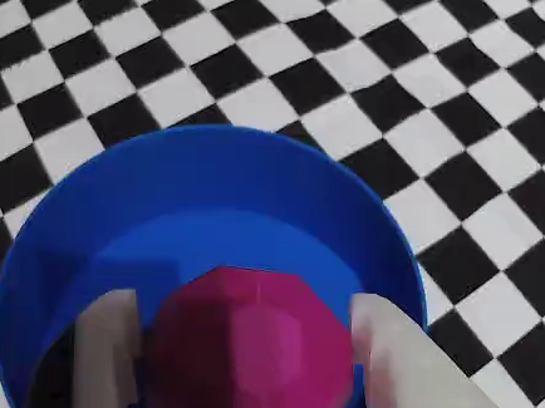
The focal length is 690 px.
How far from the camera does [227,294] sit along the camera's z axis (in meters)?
0.117

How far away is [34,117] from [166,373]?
0.148m

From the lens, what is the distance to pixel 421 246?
209 mm

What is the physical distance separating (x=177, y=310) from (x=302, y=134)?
12.0 centimetres

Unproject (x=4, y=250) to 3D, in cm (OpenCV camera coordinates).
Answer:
(-8.6, 1.5, 20.5)

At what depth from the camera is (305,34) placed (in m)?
0.253

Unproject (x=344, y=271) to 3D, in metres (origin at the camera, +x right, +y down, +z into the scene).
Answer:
(0.021, 0.020, 0.200)

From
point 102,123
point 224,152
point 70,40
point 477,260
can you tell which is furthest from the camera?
point 70,40

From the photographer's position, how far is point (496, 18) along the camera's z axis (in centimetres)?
26.2

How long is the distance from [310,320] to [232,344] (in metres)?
0.015

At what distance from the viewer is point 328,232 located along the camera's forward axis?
7.82 inches

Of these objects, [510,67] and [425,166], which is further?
[510,67]

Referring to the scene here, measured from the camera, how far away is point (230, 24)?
256mm

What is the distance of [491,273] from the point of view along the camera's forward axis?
0.204m

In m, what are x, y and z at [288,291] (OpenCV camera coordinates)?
(0.003, 0.015, 0.120)

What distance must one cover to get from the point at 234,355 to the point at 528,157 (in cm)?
15.6

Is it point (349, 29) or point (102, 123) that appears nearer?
point (102, 123)

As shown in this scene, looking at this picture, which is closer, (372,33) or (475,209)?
(475,209)

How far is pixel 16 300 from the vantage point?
0.535 feet

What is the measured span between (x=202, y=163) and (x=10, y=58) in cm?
11.2

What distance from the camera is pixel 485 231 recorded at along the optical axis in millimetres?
211

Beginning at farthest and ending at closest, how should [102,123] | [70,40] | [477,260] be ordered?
[70,40] > [102,123] > [477,260]

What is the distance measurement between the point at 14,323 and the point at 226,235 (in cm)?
7.2
